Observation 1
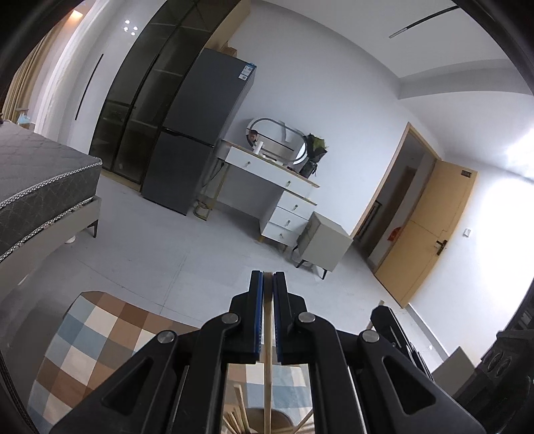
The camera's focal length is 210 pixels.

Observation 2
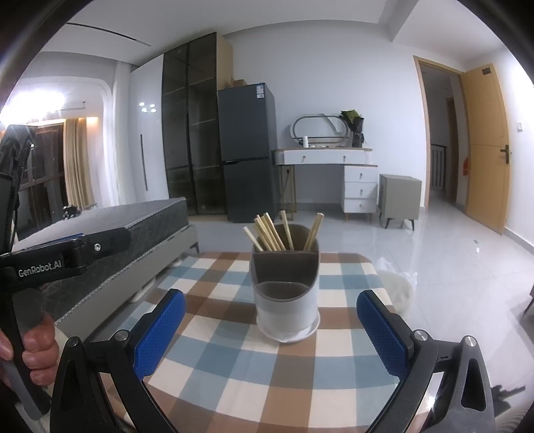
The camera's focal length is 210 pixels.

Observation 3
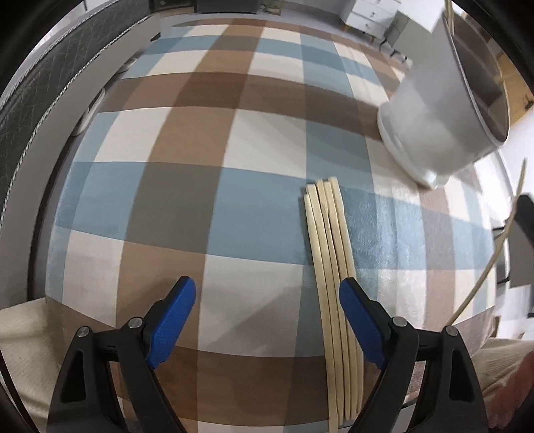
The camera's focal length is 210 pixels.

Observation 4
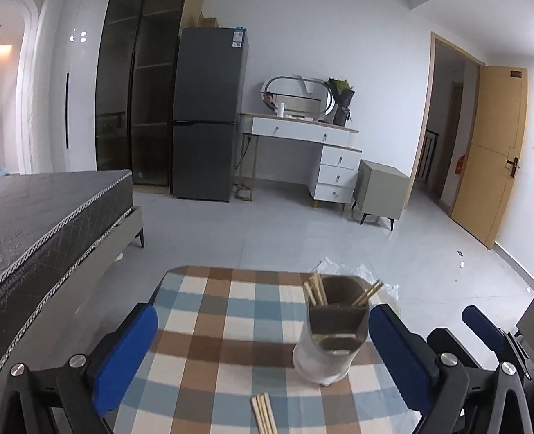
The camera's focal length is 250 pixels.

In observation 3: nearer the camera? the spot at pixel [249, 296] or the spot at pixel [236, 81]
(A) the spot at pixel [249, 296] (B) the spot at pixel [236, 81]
A
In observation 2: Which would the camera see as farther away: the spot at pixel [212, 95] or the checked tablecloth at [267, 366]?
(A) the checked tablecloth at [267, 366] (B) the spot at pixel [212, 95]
B
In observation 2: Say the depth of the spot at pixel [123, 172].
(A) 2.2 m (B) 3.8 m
A
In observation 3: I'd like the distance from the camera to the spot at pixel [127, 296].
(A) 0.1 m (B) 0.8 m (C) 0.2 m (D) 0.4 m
A
